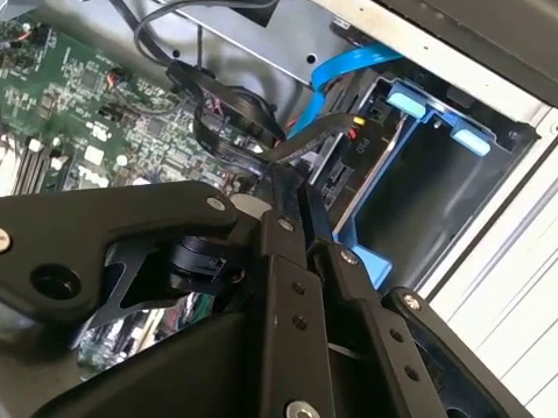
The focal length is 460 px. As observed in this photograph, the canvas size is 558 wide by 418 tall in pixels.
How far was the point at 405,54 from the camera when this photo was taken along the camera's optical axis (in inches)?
6.97

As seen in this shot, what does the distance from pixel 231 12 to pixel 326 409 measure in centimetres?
22.4

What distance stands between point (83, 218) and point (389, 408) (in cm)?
6.3

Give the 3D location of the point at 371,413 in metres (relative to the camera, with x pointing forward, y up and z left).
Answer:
(0.080, -0.036, -0.016)

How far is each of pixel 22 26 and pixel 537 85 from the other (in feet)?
1.12

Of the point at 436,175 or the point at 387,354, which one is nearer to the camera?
the point at 387,354

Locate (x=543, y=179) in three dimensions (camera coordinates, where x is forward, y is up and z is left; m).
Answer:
(0.349, 0.022, -0.200)

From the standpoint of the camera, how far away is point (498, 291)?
0.39m

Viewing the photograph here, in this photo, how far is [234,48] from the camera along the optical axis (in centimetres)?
33.9

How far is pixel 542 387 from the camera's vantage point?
42.1 centimetres

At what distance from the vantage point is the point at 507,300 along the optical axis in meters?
0.39

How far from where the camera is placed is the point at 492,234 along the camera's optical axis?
37.2cm

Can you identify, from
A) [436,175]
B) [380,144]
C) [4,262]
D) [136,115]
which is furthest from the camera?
[136,115]

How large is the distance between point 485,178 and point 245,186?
0.18 metres

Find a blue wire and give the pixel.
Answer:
[343,64]

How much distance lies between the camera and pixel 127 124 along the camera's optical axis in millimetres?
355

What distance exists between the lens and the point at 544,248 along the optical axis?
1.212 feet

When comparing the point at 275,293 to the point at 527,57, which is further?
the point at 527,57
